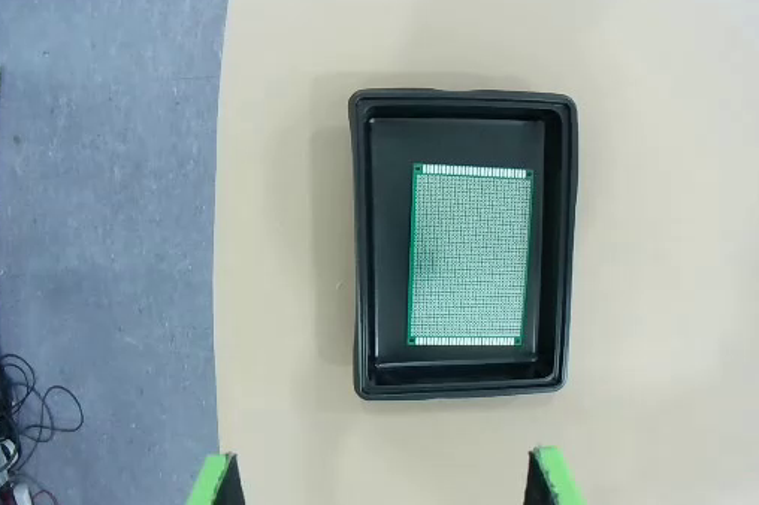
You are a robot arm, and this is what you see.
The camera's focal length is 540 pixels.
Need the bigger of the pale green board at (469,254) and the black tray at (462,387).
The black tray.
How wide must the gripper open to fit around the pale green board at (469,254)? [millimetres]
About 80 mm.
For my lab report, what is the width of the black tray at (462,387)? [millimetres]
About 133 mm.
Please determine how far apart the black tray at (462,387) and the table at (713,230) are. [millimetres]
About 227 mm.
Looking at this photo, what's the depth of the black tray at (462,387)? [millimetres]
About 339 mm.
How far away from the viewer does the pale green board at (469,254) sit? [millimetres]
About 349 mm.
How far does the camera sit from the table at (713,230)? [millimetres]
About 352 mm.
